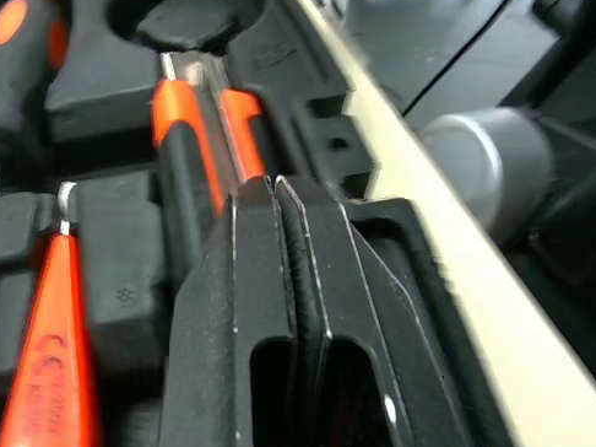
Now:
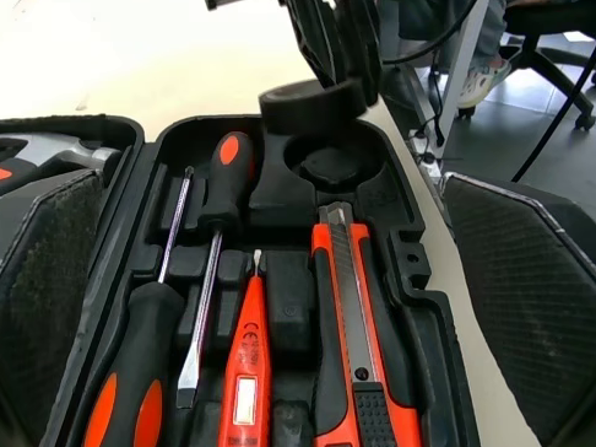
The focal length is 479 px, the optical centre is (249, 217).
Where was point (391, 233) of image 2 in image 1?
[296, 108]
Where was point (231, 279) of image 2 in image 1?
[12, 252]
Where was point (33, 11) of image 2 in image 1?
out of view
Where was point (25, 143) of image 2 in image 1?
out of view
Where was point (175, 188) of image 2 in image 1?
out of view
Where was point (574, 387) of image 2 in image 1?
on the gripper
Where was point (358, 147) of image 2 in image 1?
out of view
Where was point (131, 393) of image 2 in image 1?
out of view
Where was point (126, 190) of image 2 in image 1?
out of view
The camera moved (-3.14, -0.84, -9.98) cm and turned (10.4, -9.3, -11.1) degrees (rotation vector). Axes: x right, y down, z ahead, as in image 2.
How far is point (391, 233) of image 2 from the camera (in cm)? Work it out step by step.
In image 1: (296, 108)
Lens distortion: small
With the camera's turn undone = (296, 108) rotated by (-10.4, 9.3, 11.1) degrees = (386, 213)
Disparity in y = 213 − 233 = -20 px
Pixels from centre = 213 − 217 = -4 px
Depth = (focal length × move down − pixels from centre × move ahead) / disparity = (479 × (-0.84) − (-4) × (-9.98)) / (-20) = (-402.36 − 39.92) / (-20) = -442.28 / (-20) = 22.1 cm
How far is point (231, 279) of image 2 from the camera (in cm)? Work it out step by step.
In image 1: (12, 252)
Lens distortion: small
With the camera's turn undone = (12, 252) rotated by (-10.4, 9.3, 11.1) degrees = (88, 298)
Disparity in x = 88 − 231 = -143 px
Pixels from centre = 88 − 249 = -161 px
Depth = (focal length × move right − pixels from centre × move ahead) / disparity = (479 × (-3.14) − (-161) × (-9.98)) / (-143) = (-1504.06 − 1606.78) / (-143) = -3110.84 / (-143) = 21.8 cm
